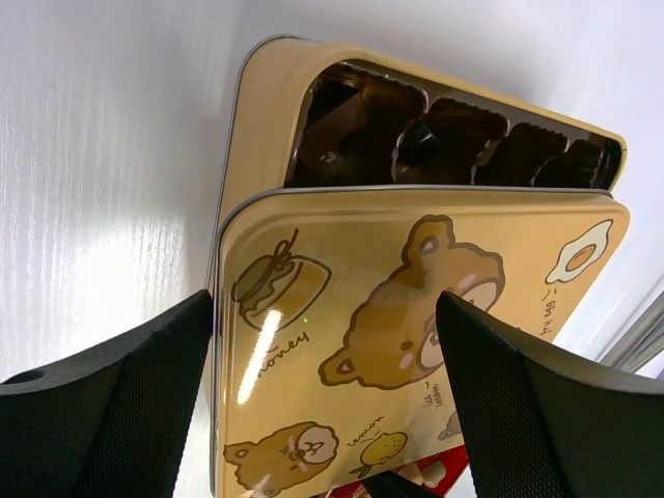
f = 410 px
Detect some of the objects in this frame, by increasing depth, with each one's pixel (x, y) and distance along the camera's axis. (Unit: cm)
1. brown chocolate piece: [323, 136]; 14.4 cm
2. brown chocolate piece: [517, 159]; 18.3 cm
3. red packet: [445, 467]; 40.2 cm

